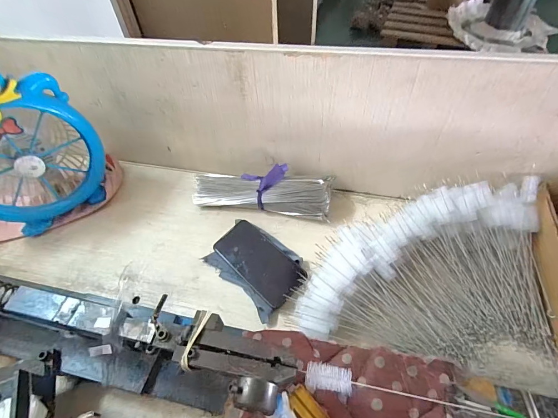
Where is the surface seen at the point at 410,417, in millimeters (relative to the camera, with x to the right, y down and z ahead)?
(143, 226, 336)

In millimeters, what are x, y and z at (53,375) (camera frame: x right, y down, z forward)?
(-277, 204, 381)

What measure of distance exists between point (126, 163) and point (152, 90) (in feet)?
0.698

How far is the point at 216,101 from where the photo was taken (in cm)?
53.7

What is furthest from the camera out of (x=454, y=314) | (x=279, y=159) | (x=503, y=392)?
(x=279, y=159)

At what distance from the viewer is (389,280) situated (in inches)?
17.85

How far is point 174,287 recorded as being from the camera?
51.8cm

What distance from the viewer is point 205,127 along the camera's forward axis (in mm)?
591

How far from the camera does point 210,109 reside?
553 mm

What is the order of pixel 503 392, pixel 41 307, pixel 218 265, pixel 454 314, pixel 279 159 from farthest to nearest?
pixel 279 159
pixel 218 265
pixel 454 314
pixel 503 392
pixel 41 307

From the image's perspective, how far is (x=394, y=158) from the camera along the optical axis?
541 millimetres

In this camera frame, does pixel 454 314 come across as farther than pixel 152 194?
No

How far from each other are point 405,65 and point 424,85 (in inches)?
1.65

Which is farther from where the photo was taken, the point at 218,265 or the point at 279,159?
the point at 279,159

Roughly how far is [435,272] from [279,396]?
12.27 inches

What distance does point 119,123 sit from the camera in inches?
24.78

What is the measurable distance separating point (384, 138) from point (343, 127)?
0.071 m

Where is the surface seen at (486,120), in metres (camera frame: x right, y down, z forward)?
(0.303, -0.129, 0.454)

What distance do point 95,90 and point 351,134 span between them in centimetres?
47.2

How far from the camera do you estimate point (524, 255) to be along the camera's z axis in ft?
1.530

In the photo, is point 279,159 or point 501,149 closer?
point 501,149

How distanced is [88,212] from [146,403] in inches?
15.09

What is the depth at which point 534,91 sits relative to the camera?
1.366ft
